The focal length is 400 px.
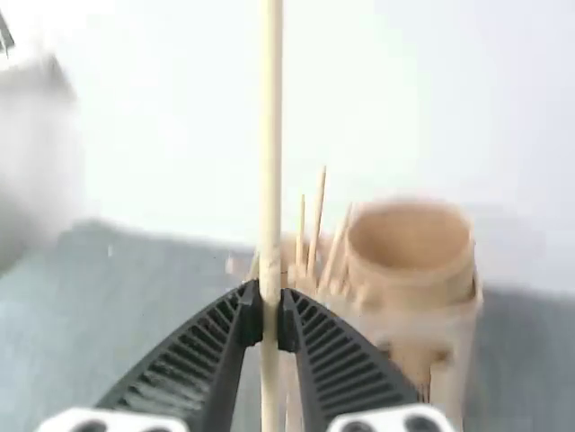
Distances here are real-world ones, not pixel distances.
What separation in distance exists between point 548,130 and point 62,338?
538mm

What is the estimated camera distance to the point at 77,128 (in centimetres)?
57.1

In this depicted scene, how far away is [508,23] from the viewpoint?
31.1 centimetres

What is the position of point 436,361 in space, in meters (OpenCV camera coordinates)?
(0.089, 0.093, 0.260)

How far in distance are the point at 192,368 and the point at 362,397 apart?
0.037 meters

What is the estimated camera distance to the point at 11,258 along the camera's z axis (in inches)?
33.29

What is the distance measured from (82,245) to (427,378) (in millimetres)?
539

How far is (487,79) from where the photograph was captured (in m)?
0.338

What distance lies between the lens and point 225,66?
42.4 centimetres

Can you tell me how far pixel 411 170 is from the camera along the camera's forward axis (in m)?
0.407

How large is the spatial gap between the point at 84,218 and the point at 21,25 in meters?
0.303

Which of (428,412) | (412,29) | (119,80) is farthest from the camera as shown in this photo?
(119,80)

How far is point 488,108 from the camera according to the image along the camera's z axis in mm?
349

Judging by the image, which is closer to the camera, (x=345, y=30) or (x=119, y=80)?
(x=345, y=30)

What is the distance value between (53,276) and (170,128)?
0.885ft

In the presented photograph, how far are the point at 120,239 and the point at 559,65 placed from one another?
22.58 inches

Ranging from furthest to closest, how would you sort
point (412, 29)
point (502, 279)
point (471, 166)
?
point (502, 279), point (471, 166), point (412, 29)

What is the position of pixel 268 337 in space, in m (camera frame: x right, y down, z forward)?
(-0.009, 0.038, 0.127)

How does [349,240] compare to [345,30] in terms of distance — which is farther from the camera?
[345,30]

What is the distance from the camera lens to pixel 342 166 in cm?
43.5

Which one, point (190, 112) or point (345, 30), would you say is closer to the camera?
point (345, 30)

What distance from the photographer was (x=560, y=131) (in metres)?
0.338

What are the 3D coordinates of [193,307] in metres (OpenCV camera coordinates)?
(-0.121, 0.107, 0.477)
